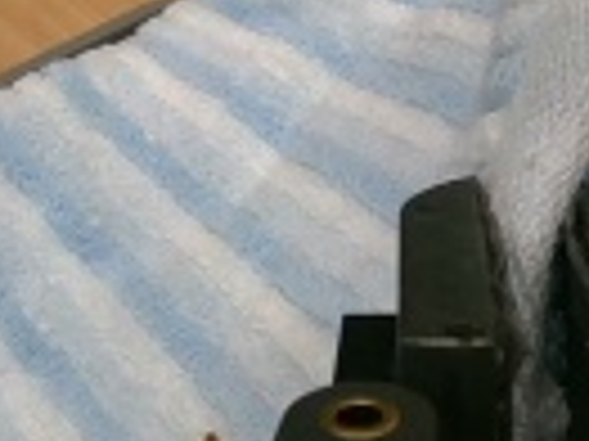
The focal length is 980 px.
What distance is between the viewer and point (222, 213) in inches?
5.88

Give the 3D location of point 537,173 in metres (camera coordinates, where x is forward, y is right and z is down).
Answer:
(0.097, 0.025, -0.005)

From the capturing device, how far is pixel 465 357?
0.08m

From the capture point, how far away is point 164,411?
0.12 m

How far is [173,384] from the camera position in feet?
0.42

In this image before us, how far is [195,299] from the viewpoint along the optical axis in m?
0.14

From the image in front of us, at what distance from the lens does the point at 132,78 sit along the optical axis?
0.17 m

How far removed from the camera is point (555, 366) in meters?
0.09

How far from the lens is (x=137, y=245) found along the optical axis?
5.93 inches

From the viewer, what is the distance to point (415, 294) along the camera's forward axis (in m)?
0.08
